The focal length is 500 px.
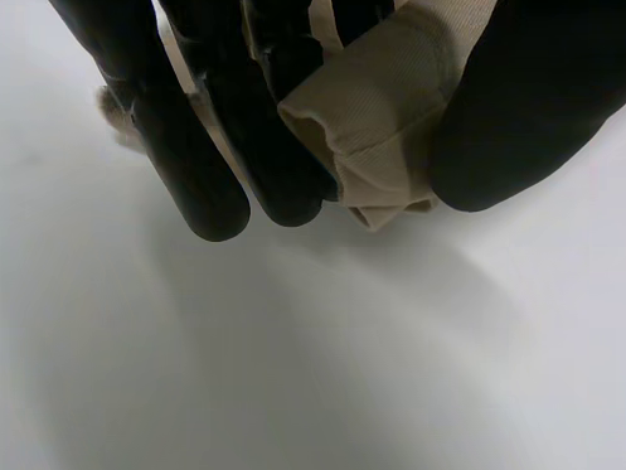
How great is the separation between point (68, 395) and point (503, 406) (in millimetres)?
256

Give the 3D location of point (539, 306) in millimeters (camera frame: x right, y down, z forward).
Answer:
(142, 45, 299)

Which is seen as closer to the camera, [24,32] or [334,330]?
[334,330]

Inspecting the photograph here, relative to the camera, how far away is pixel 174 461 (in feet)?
0.933

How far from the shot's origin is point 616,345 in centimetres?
28.8

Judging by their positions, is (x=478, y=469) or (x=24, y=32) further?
(x=24, y=32)

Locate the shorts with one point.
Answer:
(379, 114)

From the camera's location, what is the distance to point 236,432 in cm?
28.7

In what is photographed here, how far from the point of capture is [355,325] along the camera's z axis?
304 mm

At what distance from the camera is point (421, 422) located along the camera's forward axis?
281 millimetres

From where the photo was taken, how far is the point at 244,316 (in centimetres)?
31.2

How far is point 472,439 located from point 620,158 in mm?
221

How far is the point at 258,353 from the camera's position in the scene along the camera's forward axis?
303 millimetres

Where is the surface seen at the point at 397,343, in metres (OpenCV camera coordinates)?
(0.052, 0.066, 0.298)

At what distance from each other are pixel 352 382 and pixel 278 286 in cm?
7.5

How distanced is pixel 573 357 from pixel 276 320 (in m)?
0.182

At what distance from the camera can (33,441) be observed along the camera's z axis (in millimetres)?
294
